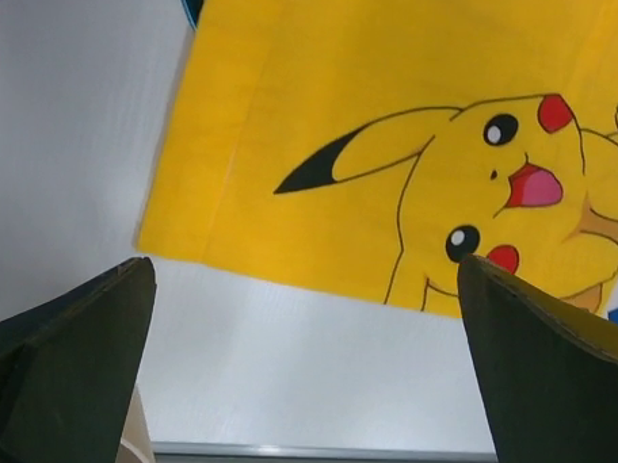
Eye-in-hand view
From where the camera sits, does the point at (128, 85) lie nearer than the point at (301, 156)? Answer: yep
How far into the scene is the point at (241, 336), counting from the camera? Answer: Approximately 14.3 inches.
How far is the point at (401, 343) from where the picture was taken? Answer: 16.1 inches or so.
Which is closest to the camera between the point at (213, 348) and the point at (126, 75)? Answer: The point at (126, 75) is closer to the camera.
